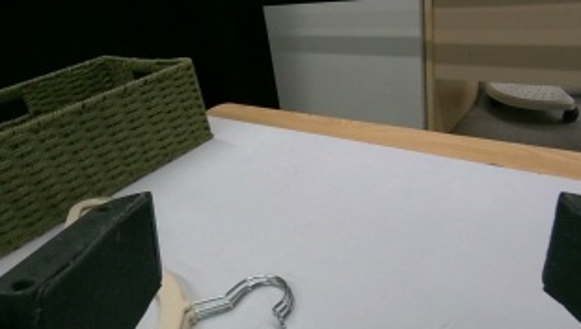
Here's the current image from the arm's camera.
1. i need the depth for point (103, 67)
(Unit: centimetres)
I'd estimate 73.4 cm.
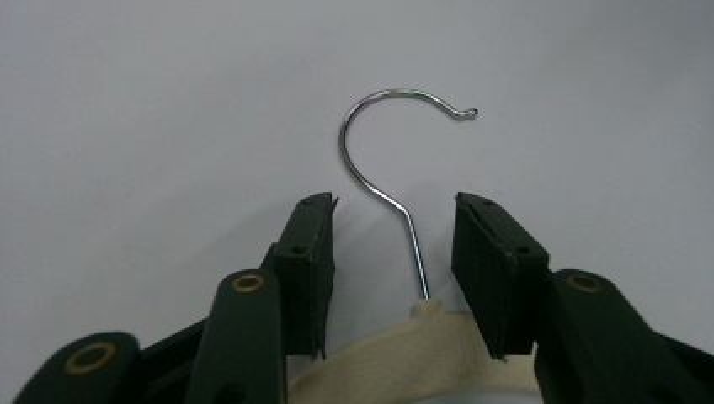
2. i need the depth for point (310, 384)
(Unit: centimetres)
I'd estimate 9.2 cm.
